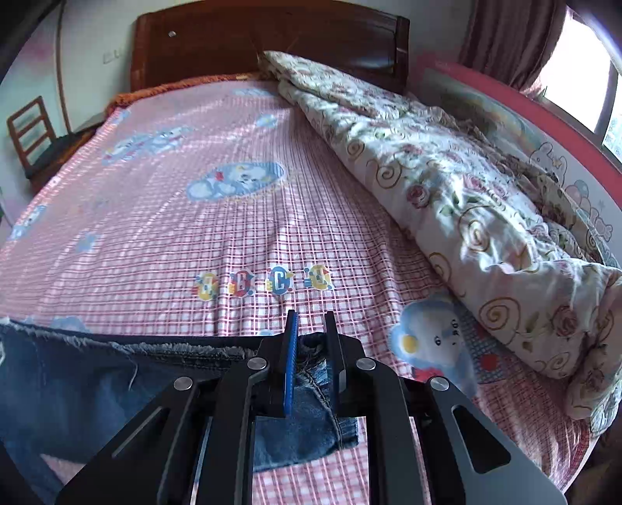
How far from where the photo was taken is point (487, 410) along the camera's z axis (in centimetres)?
18.4

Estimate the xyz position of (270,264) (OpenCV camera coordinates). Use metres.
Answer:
(-0.051, 0.006, 0.298)

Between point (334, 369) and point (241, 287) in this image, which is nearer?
point (334, 369)

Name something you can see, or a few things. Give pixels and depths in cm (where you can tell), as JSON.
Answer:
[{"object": "headboard", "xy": [272, 43]}, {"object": "flowered quilt", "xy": [447, 187], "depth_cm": 31.8}]

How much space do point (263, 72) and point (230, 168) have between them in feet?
2.697

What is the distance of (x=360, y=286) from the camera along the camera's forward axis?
0.958 feet

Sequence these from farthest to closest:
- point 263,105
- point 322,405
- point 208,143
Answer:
1. point 263,105
2. point 208,143
3. point 322,405

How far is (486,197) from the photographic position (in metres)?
0.305

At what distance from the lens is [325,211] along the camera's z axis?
37.2 cm

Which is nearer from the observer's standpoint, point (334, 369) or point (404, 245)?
point (334, 369)

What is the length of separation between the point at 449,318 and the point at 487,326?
5.9cm

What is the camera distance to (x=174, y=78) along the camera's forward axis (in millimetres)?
919

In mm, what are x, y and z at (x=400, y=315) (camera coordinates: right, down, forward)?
(104, 65, 264)

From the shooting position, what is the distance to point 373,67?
3.836 feet

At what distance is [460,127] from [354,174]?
81.3 cm

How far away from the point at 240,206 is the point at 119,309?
23.8 cm

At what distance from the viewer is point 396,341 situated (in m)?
0.241

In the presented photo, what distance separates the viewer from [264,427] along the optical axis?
17.8cm
